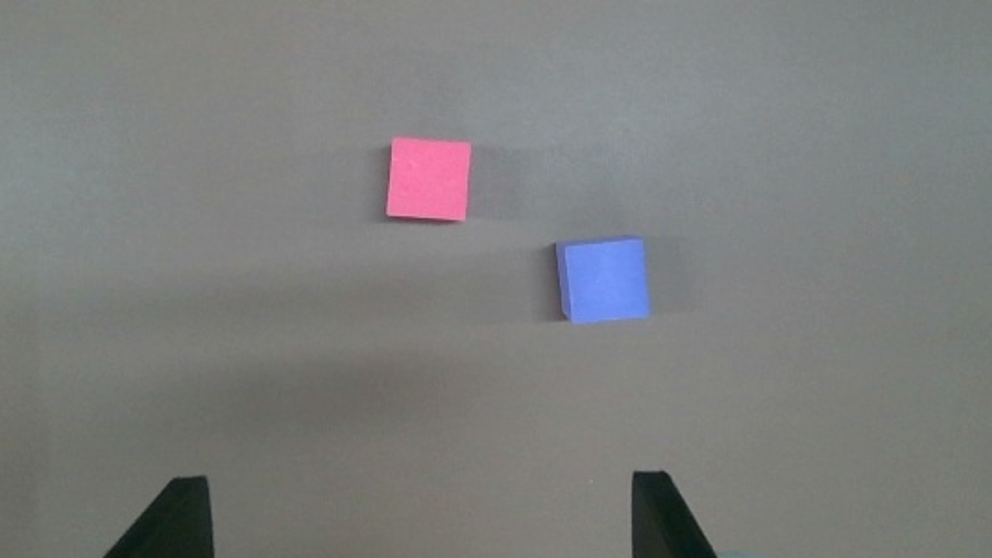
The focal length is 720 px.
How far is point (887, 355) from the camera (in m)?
0.60
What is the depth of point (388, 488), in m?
0.60
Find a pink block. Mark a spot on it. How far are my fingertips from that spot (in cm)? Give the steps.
Where the fingertips would meet: pixel (422, 486), depth ≈ 16.4 cm
Pink block: pixel (431, 169), depth ≈ 53.7 cm
Ahead = object depth - fingertip depth = 53.7 - 16.4 = 37.3 cm
Right of the fingertips ≈ -1.8 cm
Down from the fingertips ≈ -10.3 cm
Straight-line distance = sqrt(ahead^2 + right^2 + down^2) = sqrt(37.3^2 + (-1.8)^2 + (-10.3)^2) = 38.7 cm
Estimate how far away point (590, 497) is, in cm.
60.7
